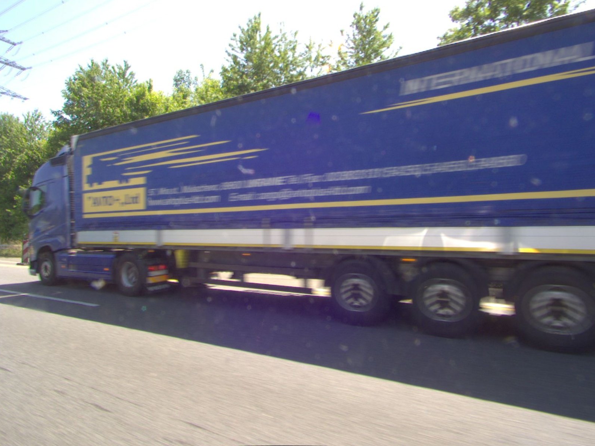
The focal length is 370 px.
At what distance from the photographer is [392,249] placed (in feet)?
18.0

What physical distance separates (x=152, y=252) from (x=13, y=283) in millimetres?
5343

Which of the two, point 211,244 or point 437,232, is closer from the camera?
point 437,232

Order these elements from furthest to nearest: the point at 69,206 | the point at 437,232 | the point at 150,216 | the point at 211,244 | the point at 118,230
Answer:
the point at 69,206 → the point at 118,230 → the point at 150,216 → the point at 211,244 → the point at 437,232

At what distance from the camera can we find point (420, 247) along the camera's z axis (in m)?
5.33

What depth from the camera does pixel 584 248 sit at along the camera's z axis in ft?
15.4

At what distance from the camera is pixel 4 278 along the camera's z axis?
11.8 metres

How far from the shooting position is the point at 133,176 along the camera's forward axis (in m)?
8.49

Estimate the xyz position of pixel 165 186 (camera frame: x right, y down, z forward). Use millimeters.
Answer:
(-2920, -773, 7946)

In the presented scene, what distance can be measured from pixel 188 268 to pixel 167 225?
154 centimetres

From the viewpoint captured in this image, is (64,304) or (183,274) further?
(183,274)

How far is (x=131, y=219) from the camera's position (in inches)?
334

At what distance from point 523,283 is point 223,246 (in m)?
4.98

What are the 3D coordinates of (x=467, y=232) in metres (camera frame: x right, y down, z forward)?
(2.38, 0.12, 5.25)

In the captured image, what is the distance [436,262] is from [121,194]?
7.24 metres

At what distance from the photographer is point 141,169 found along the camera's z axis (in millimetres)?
8350

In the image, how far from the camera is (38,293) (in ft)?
29.1

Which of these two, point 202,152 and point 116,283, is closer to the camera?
point 202,152

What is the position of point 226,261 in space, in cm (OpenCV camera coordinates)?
(-153, 80, 779)

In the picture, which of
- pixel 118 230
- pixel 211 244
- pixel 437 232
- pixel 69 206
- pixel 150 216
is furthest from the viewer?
pixel 69 206

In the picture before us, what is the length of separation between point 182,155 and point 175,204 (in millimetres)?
1027

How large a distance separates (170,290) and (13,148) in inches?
1751

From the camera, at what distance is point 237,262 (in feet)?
25.1
